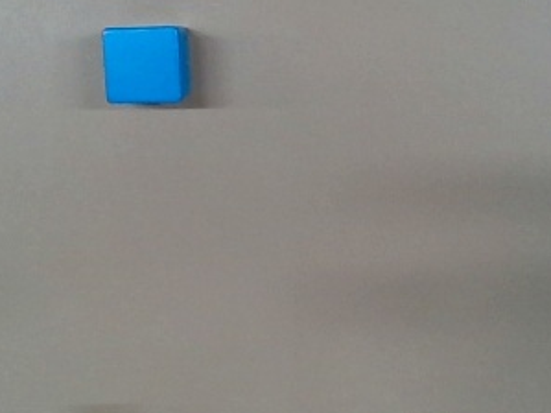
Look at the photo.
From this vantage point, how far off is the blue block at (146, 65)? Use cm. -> 46.4 centimeters
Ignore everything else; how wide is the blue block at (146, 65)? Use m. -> 0.056 meters
